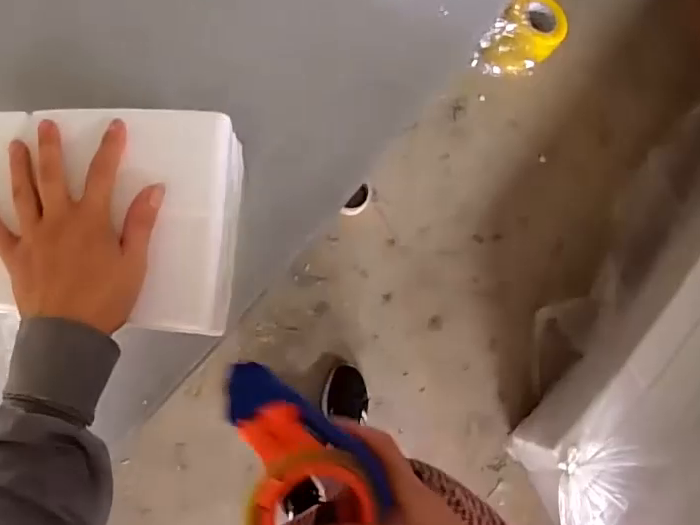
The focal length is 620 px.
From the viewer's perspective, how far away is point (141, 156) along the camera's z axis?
0.394 metres

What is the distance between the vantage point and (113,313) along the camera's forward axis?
0.359 meters

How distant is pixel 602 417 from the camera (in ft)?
3.647

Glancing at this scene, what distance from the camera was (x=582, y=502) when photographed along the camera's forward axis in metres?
1.074

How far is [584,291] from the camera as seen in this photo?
127.3cm

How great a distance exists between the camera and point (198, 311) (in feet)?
1.275

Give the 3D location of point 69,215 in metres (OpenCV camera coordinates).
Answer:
(-0.180, -0.032, 0.368)

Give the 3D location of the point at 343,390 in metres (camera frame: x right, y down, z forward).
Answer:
(-0.008, 0.265, 1.277)

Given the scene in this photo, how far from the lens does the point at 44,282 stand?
0.351 m

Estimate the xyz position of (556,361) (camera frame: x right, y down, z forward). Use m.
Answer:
(0.454, 0.196, 1.258)

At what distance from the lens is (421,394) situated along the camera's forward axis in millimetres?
1290

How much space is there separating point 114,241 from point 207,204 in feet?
0.216

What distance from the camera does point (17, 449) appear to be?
0.947 feet

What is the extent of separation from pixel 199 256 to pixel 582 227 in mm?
1145

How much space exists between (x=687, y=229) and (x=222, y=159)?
50.50 inches
